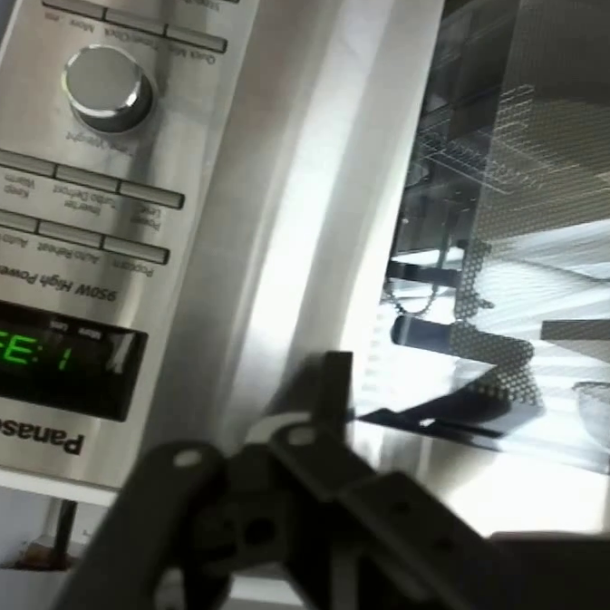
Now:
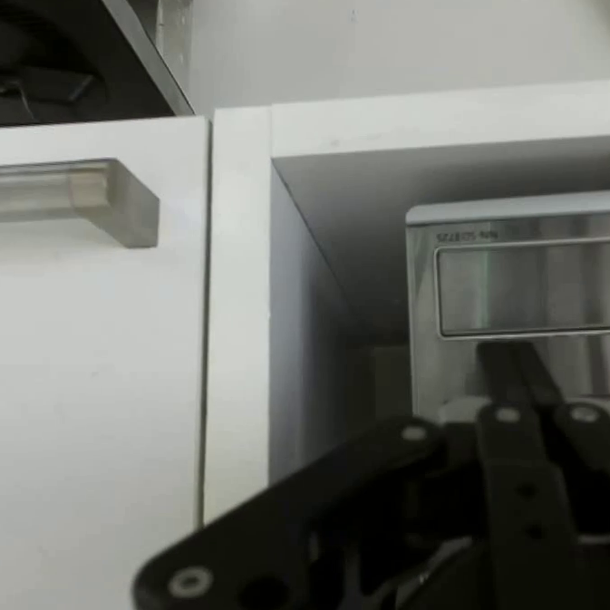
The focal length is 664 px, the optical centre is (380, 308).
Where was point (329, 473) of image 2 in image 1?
on the gripper
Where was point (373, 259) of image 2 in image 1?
out of view
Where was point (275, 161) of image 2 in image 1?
out of view
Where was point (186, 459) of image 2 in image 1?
out of view
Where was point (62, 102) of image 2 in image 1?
out of view
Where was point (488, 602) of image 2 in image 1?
on the gripper
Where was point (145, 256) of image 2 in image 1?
out of view
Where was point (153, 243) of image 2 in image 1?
out of view
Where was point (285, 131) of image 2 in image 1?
out of view
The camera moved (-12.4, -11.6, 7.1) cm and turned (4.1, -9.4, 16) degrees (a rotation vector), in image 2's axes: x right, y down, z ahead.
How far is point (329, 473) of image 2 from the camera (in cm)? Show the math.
In image 1: it moves with the camera, so can't triangulate
Depth ≈ 10.8 cm
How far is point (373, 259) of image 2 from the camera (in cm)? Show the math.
In image 1: out of view, so can't triangulate
Depth ≈ 30.8 cm
